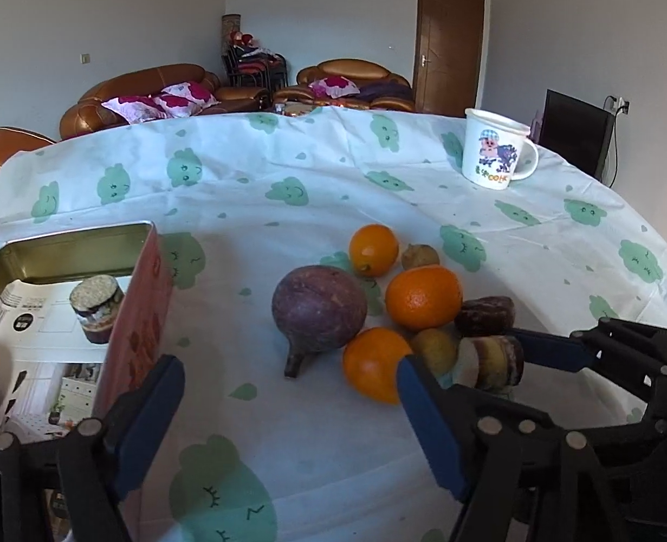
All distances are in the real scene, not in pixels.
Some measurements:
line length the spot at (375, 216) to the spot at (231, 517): 11 inches
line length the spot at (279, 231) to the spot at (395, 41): 175 inches
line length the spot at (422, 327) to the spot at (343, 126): 14 inches
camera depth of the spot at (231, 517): 4 inches
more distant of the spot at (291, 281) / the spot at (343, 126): the spot at (343, 126)
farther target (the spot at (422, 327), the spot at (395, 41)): the spot at (395, 41)
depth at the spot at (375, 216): 12 inches
